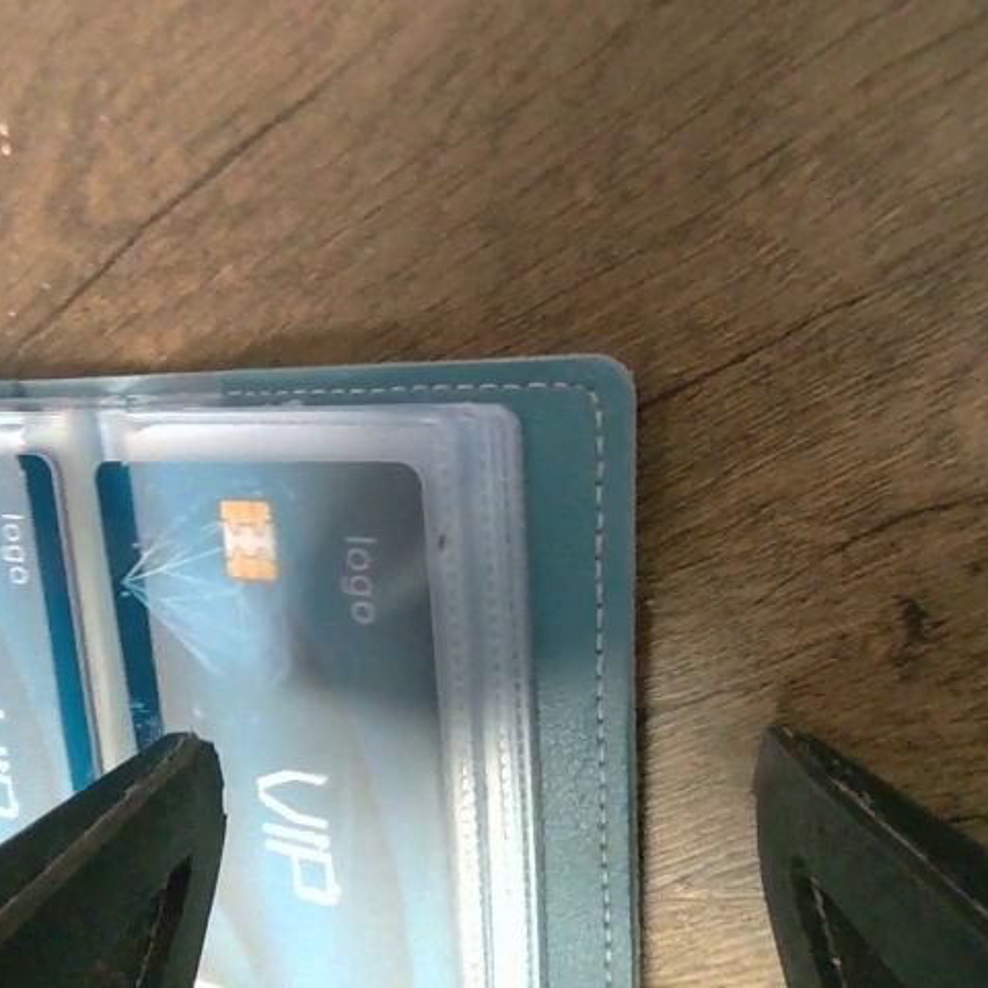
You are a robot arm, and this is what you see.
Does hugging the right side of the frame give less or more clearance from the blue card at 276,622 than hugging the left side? more
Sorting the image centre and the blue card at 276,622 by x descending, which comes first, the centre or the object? the centre
